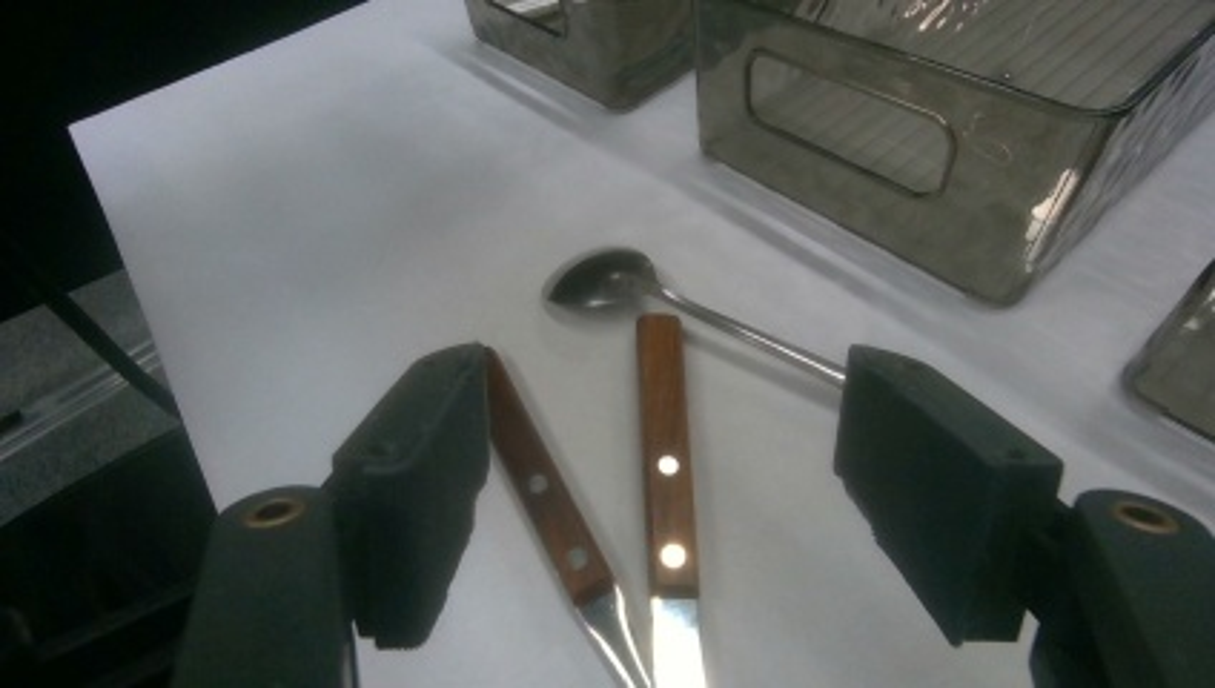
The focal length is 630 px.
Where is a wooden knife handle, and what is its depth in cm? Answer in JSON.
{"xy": [660, 333], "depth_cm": 21.6}
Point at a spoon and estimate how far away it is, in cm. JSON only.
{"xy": [608, 279], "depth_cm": 23.8}
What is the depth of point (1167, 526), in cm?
6.2
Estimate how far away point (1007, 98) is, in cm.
16.6
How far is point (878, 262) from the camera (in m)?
0.24
